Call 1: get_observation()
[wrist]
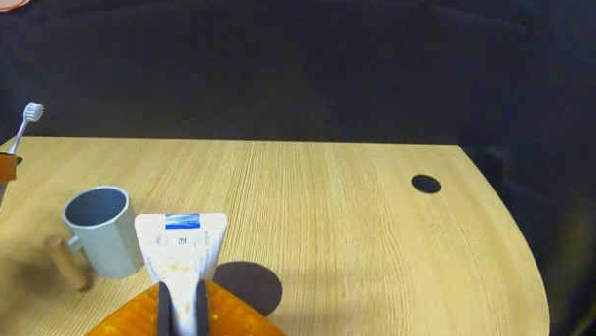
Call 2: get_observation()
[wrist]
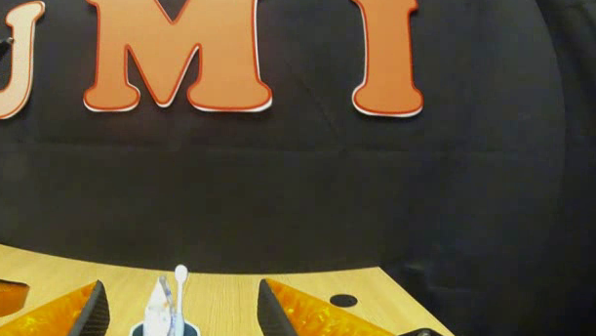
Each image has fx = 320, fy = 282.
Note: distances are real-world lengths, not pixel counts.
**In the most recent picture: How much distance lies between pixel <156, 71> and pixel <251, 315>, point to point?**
I get 50.3 centimeters.

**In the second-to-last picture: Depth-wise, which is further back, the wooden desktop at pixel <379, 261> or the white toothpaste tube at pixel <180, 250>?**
My answer is the wooden desktop.

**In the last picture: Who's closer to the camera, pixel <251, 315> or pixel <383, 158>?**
That would be pixel <251, 315>.

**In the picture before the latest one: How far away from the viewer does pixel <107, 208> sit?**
I'd say 30.7 centimeters.

